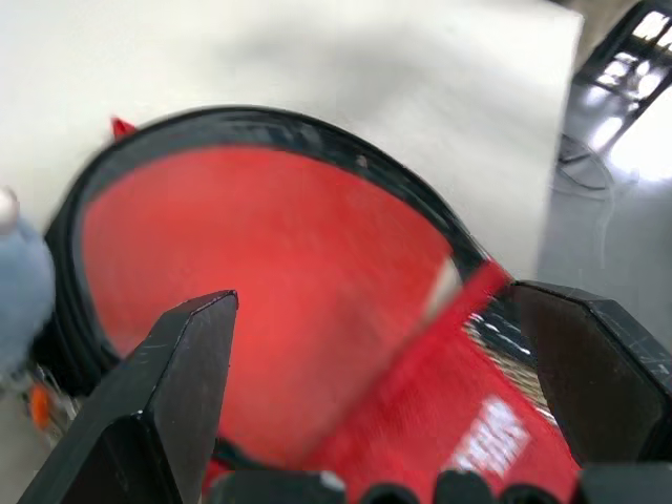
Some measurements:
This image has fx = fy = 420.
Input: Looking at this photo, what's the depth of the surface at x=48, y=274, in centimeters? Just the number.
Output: 12.8
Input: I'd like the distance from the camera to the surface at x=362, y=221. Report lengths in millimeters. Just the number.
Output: 197
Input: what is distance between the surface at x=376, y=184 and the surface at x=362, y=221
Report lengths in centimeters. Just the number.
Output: 2.4
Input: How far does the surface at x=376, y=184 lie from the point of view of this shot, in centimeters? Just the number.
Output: 20.8
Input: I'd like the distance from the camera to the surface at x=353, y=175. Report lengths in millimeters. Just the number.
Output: 209
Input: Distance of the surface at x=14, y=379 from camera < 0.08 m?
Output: no
